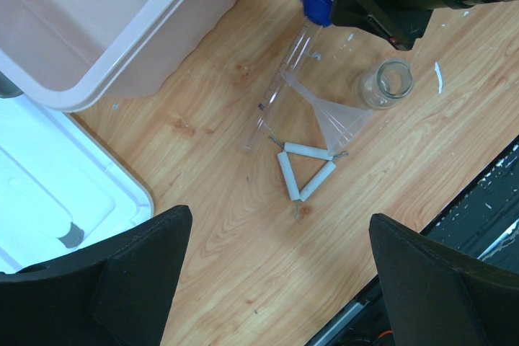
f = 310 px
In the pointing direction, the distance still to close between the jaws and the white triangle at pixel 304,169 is 15 cm.
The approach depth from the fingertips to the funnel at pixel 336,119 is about 17 cm.
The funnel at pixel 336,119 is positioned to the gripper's right.
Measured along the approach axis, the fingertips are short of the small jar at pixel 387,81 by 15 cm.
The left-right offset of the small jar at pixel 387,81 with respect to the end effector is 9 cm right.
